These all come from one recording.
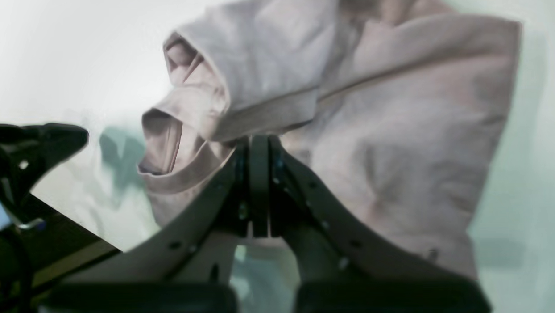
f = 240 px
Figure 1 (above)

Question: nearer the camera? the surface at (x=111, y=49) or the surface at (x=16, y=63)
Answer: surface at (x=111, y=49)

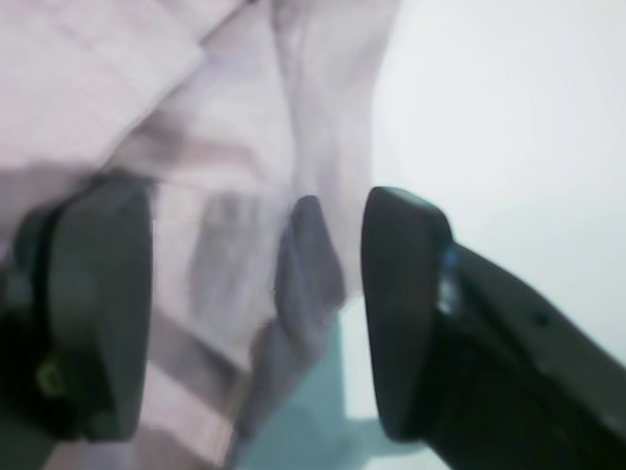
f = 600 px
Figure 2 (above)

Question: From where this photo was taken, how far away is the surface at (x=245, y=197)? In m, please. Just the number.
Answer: 0.131

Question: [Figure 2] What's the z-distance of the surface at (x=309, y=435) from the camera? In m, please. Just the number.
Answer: 0.177

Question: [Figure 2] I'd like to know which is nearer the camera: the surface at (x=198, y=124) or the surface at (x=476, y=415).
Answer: surface at (x=476, y=415)

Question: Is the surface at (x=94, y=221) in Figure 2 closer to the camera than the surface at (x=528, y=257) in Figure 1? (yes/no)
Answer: yes

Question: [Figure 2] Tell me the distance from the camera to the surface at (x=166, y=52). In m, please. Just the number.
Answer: 0.120

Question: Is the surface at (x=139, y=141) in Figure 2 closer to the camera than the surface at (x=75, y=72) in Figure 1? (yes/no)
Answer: yes

